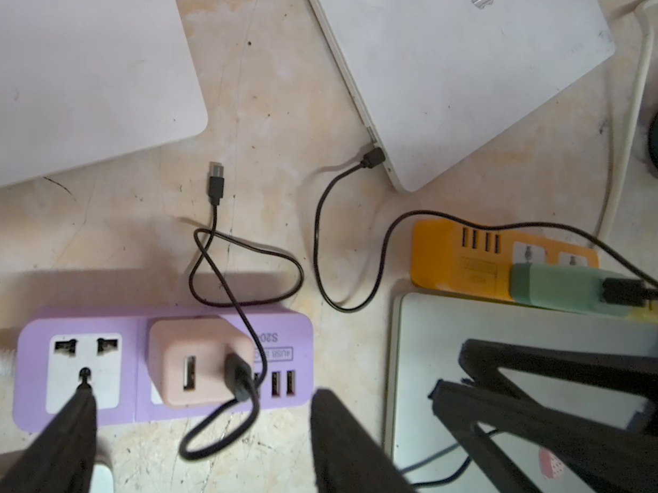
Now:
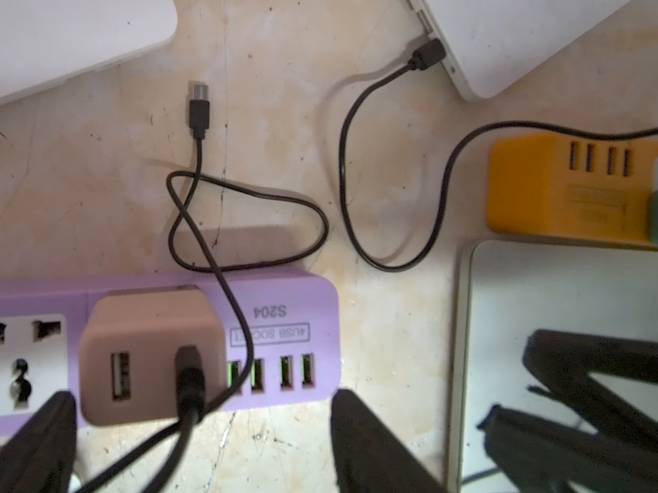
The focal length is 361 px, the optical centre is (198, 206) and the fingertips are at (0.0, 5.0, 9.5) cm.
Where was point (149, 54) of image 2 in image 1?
[183, 140]
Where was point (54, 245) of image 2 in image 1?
[101, 280]
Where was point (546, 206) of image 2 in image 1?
[448, 271]
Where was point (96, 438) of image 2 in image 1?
[121, 439]
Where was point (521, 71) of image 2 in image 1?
[433, 175]
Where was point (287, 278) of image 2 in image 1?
[277, 313]
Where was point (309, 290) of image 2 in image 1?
[293, 322]
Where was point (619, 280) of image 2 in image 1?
[494, 324]
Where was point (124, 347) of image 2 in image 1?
[192, 352]
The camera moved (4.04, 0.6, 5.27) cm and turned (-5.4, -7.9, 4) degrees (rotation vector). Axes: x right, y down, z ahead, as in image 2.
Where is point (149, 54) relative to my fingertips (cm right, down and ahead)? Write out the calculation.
Same point in image 1: (183, 140)
Lens distortion: small
With the camera's turn undone = (183, 140) rotated by (5.4, 7.9, -4) degrees = (227, 103)
Parallax in x = 227 - 149 = 78 px
Pixels from centre = 227 - 198 = 29 px
Depth = (focal length × move right - pixels from centre × move ahead) / parallax = (361 × 4.04 - 29 × 5.27) / 78 = (1458.44 - 152.83) / 78 = 1305.61 / 78 = 16.7 cm
Right of the camera ≈ -2.3 cm
Down from the camera ≈ -6.6 cm
Offset = (right, down, depth) - fingertips = (-2.3, -6.6, 16.7) - (0.0, 5.0, 9.5) = (-2.3, -11.6, 7.2) cm
Between the fingers? no
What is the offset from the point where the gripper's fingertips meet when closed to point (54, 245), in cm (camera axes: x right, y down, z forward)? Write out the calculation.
Same point in image 1: (101, 280)
Lens distortion: small
With the camera's turn undone = (101, 280) rotated by (5.4, 7.9, -4) degrees = (158, 248)
Parallax in x = 158 - 54 = 104 px
Pixels from centre = 158 - 198 = -40 px
Depth = (focal length × move right - pixels from centre × move ahead) / parallax = (361 × 4.04 - (-40) × 5.27) / 104 = (1458.44 - (-210.8)) / 104 = 1669.24 / 104 = 16.1 cm
Right of the camera = (x - centre x) × depth / focal length = (54 - 198) × 16.1 / 361 = -6.4 cm
Down from the camera = (y - centre y) × depth / focal length = (245 - 206) × 16.1 / 361 = 1.7 cm
Offset = (right, down, depth) - fingertips = (-6.4, 1.7, 16.1) - (0.0, 5.0, 9.5) = (-6.4, -3.3, 6.6) cm
Between the fingers? no
